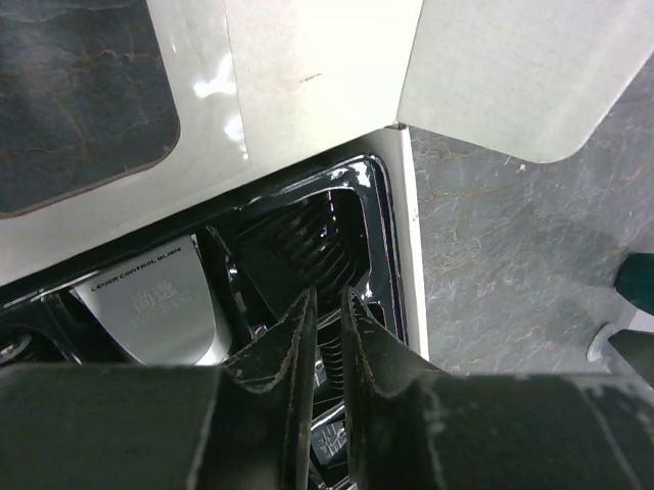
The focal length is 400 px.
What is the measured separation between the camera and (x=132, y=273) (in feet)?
0.43

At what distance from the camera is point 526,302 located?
400 millimetres

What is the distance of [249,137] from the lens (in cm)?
10.4

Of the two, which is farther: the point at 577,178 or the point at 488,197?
the point at 577,178

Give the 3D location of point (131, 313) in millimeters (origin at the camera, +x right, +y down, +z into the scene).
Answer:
(-67, 22, 132)

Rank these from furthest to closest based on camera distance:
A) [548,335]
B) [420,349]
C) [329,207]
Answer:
[548,335] → [420,349] → [329,207]

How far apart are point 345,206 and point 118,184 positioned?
8.4cm

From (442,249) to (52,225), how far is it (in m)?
0.24

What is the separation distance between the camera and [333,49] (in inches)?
3.94

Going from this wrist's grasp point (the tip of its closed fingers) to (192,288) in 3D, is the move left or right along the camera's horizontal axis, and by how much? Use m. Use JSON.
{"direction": "left", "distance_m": 0.047}

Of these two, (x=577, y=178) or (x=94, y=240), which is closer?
(x=94, y=240)

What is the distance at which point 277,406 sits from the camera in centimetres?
7.2

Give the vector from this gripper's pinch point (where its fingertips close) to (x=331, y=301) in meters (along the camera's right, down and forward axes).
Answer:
(0.001, 0.005, 0.022)

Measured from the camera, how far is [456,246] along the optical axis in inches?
11.52

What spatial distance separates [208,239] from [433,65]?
91mm

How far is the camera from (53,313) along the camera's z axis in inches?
4.34

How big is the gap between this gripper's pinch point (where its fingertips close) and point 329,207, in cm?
3.4

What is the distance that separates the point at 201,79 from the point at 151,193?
0.03 m

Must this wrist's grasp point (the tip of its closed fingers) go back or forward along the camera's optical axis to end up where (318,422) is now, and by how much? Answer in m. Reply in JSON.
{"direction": "forward", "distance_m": 0.045}

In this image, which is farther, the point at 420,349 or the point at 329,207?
the point at 420,349

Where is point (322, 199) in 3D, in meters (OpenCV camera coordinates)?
(-0.004, -0.018, 0.153)

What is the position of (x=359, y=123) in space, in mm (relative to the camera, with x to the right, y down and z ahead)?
(8, -39, 127)

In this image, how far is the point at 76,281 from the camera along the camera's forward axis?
0.11 meters

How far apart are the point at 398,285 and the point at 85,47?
14.6 cm

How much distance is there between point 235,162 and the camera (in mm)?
107

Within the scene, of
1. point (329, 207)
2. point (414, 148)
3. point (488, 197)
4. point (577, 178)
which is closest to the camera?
point (329, 207)
